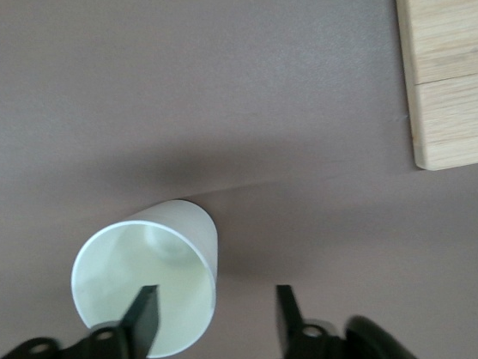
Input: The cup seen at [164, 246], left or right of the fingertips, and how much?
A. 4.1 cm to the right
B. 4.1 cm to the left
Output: B
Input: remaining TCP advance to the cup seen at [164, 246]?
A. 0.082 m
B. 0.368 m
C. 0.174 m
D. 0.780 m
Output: A
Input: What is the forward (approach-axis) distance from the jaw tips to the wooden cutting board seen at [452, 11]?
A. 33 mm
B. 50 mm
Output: B
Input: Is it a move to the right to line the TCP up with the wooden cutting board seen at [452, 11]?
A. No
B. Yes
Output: B
